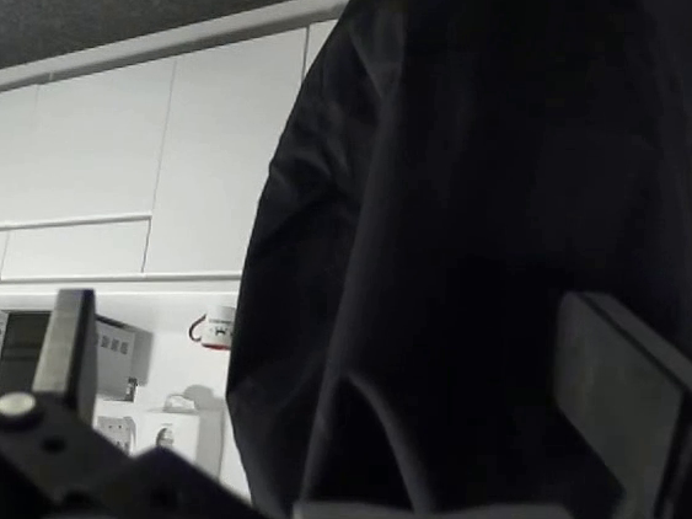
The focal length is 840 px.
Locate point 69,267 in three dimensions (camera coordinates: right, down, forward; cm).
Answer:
(-83.6, 2.8, 245.8)

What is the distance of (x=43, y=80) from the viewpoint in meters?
2.813

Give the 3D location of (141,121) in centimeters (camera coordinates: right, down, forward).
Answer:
(-61.9, -42.4, 249.7)

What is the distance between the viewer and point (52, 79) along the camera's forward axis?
279.5 cm

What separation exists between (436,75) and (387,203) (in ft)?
0.103

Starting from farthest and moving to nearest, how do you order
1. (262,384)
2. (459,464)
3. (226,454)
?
1. (226,454)
2. (262,384)
3. (459,464)

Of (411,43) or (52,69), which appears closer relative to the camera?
(411,43)

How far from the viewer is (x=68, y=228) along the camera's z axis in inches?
98.88

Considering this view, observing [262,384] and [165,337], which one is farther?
[165,337]

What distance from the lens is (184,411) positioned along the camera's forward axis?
272.6cm

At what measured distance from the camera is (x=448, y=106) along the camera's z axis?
0.192 meters

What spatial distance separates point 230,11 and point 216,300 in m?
0.898

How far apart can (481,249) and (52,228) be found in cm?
253.8

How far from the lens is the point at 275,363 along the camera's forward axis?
238mm

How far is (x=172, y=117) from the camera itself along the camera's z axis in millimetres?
2446

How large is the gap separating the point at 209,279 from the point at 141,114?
0.628 meters

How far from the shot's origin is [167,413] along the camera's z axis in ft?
9.054

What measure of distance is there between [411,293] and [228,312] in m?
2.168

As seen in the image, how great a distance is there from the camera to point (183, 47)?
8.438 ft

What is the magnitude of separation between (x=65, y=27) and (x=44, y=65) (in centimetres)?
25.0

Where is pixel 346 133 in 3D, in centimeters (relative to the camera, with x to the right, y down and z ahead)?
(-0.1, -3.6, 24.4)

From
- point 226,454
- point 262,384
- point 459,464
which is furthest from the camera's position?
point 226,454

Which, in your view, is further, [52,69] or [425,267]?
[52,69]
